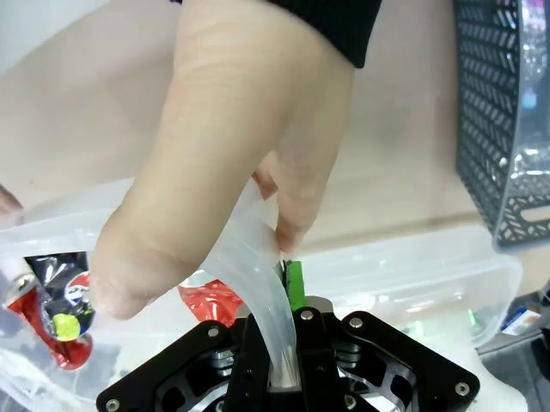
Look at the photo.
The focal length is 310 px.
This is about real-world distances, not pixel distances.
Question: I'd like to know the distance between the spot at (401, 133) and the spot at (455, 92). Don't use digits.
Answer: eight centimetres

Question: From this vantage point, how far off is the spot at (401, 133)? Don't use digits.
Answer: thirty-two centimetres

Question: Relative to the camera, is the spot at (308, 244) farther off than the spot at (438, 165)? Answer yes or no.
Answer: yes

Question: From this vantage point, how far off is the spot at (360, 99)? Don't use digits.
Answer: thirty centimetres

Question: How distant is the spot at (308, 244) from the spot at (376, 221)? Don't use digits.
Answer: ten centimetres

Question: Depth of the spot at (455, 92) from the viewer? Don't use digits.
Answer: twenty-eight centimetres

Question: Report the depth value at the spot at (376, 221). Don't use digits.
Answer: thirty-nine centimetres

Question: What's the z-distance of the spot at (188, 350) from the camera? Don't use digits.
Answer: nine centimetres

